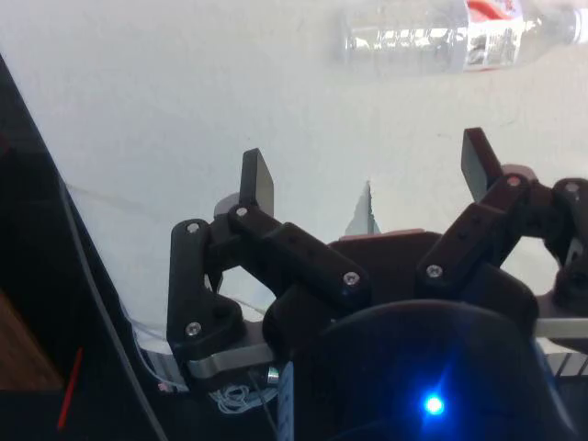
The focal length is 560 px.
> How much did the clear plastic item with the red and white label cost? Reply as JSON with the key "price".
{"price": "can't tell from the photo"}
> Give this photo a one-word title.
Reaching
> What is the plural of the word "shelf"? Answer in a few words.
The plural is "shelves".
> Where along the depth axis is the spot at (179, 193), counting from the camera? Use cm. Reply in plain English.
Approximately 70.3 cm.
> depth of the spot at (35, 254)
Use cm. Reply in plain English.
About 114.8 cm from the camera.
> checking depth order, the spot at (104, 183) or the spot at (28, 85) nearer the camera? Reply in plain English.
It's the spot at (28, 85).
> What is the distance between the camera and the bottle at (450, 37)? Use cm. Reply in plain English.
49.8 cm, roughly.
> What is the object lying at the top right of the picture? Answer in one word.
Bottle
